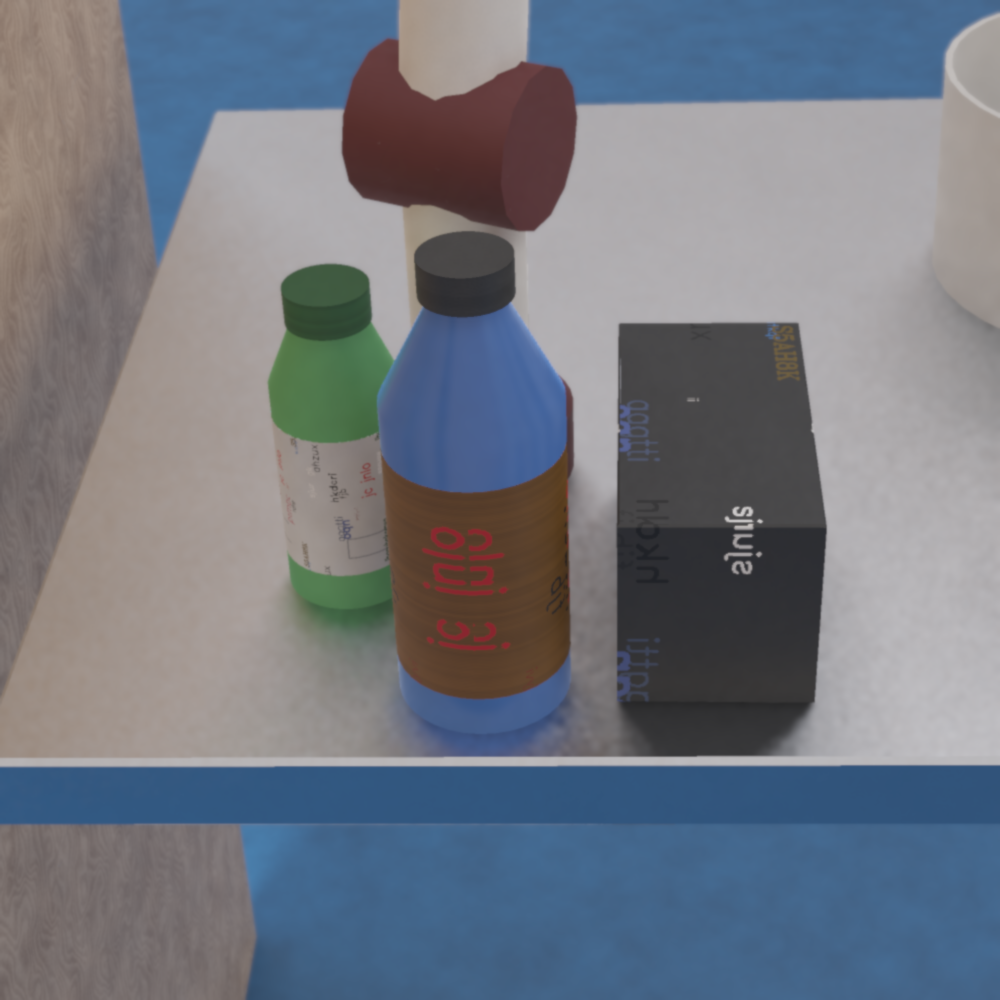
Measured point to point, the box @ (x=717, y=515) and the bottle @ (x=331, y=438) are 13.6 cm apart.
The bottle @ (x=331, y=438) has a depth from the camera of 68.5 cm.
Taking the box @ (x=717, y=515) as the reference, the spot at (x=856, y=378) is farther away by 20.5 cm.
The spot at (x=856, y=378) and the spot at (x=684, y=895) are 73.6 cm apart.
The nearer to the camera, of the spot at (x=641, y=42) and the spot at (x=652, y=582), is the spot at (x=652, y=582).
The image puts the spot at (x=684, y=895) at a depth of 149.5 cm.
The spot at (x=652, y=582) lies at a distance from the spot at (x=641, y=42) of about 230.3 cm.
